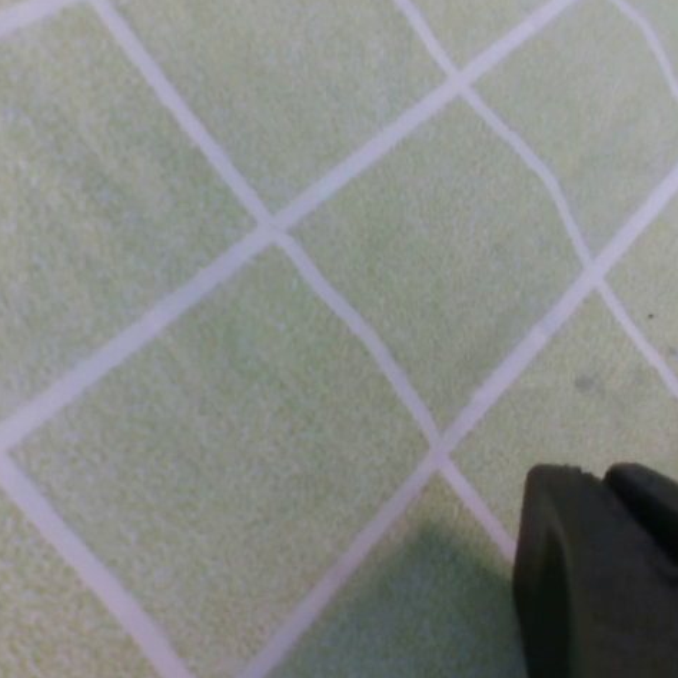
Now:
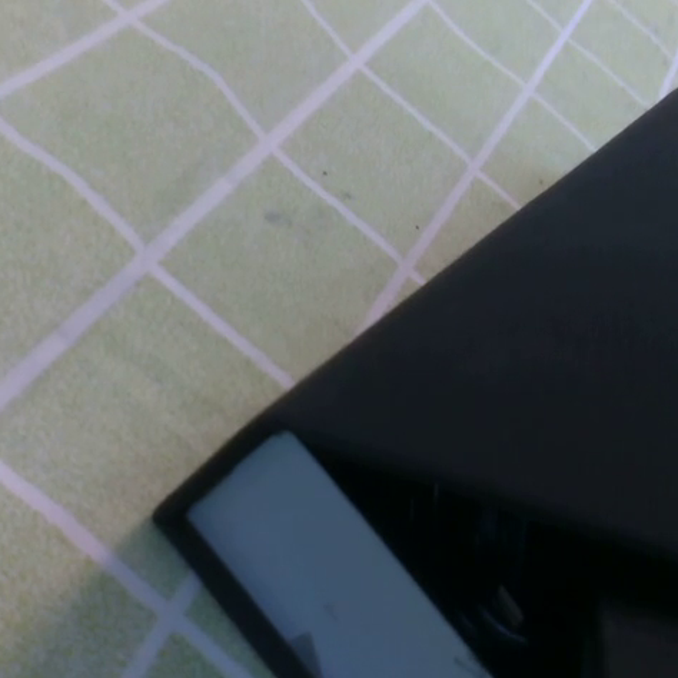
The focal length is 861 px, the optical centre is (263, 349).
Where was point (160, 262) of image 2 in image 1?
[453, 454]
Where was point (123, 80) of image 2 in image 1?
[444, 183]
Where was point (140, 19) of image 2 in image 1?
[472, 85]
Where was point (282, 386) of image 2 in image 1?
hidden
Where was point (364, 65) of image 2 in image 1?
out of view
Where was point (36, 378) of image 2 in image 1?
[304, 638]
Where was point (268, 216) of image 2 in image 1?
[580, 385]
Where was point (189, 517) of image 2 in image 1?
out of view
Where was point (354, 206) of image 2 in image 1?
[676, 367]
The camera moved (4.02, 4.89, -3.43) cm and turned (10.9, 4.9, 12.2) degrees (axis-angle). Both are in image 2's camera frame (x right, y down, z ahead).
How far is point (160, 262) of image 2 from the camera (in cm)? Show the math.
In image 1: (453, 454)
Lens distortion: small
With the camera's turn undone = (453, 454) rotated by (-10.9, -4.9, -12.2) degrees = (419, 585)
Parallax in y = 585 - 262 = 323 px
Pixels from centre = 585 - 349 = 236 px
Depth = (focal length * move down - pixels from centre * move ahead) / parallax = (861 * 4.89 - 236 * (-3.43)) / 323 = (4210.29 - (-809.48)) / 323 = 5019.77 / 323 = 15.5 cm
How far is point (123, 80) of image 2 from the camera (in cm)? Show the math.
In image 1: (444, 183)
Lens distortion: small
With the camera's turn undone = (444, 183) rotated by (-10.9, -4.9, -12.2) degrees = (345, 323)
Parallax in y = 323 - 80 = 243 px
Pixels from centre = 323 - 349 = -26 px
Depth = (focal length * move down - pixels from centre * move ahead) / parallax = (861 * 4.89 - (-26) * (-3.43)) / 243 = (4210.29 - 89.18) / 243 = 4121.11 / 243 = 17.0 cm
